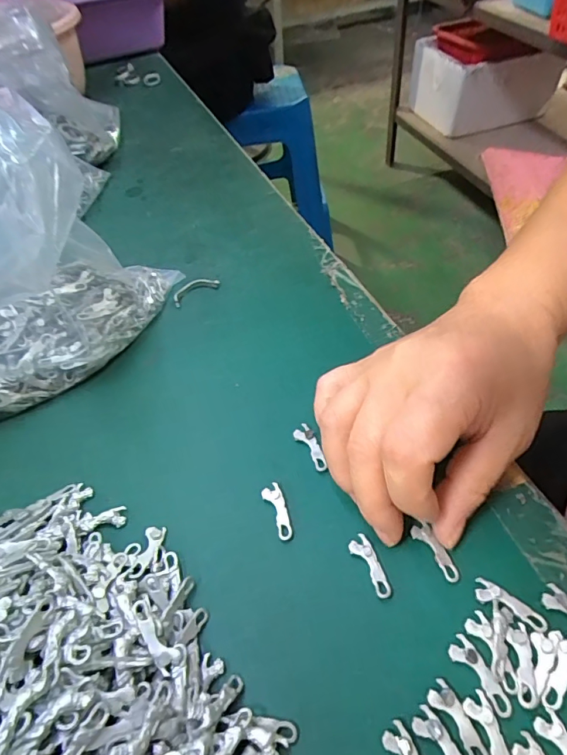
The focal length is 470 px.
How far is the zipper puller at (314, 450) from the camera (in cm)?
24.9
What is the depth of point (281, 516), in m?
0.226
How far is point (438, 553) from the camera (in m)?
0.207
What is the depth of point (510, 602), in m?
0.191
